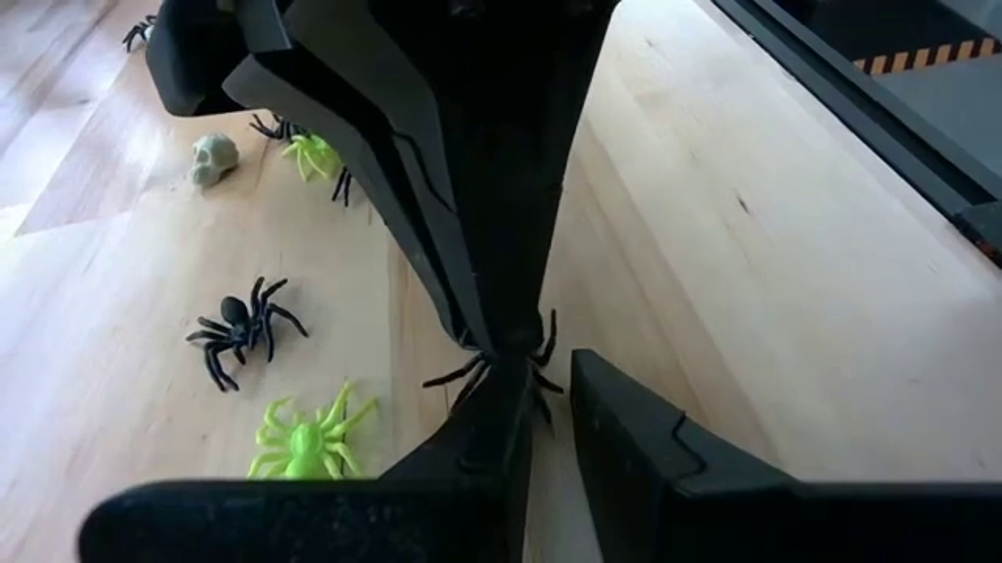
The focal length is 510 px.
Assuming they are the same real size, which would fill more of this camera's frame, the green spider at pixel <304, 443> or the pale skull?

the green spider

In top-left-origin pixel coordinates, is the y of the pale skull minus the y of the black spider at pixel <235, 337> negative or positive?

negative

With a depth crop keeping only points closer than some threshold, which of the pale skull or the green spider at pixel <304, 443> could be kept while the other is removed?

the green spider

